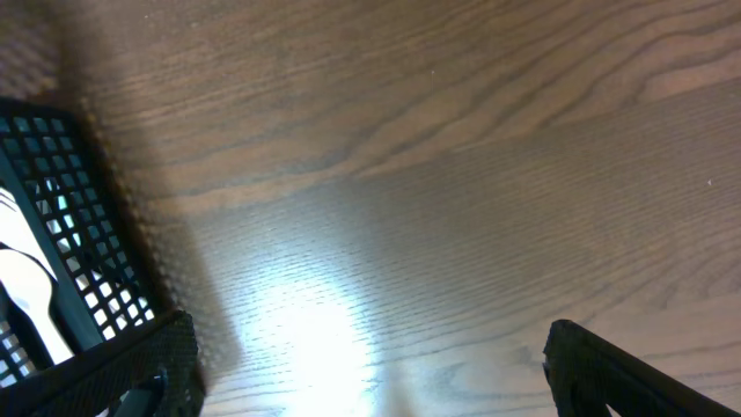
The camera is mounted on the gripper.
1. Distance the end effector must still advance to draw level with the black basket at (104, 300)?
12.4cm
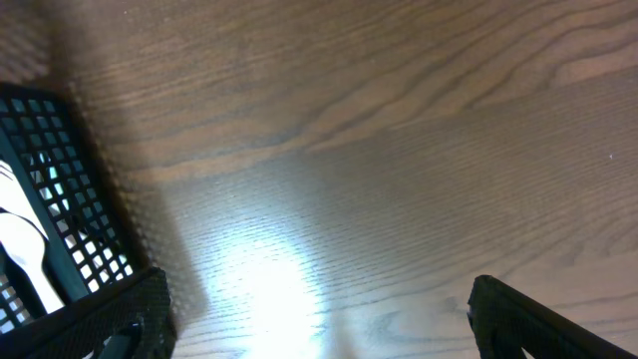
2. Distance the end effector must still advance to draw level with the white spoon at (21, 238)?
16.4cm
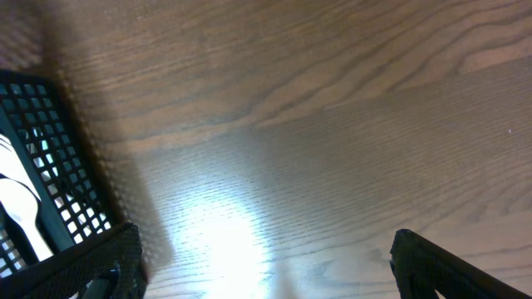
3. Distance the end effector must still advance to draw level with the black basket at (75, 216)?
12.3cm
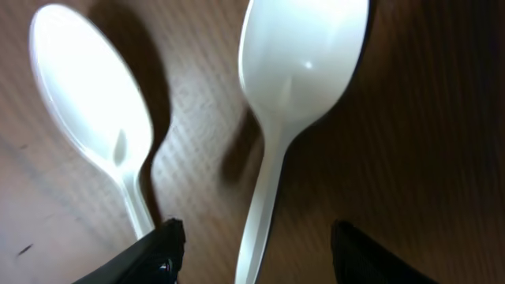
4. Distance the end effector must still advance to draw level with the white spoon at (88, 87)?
2.4cm
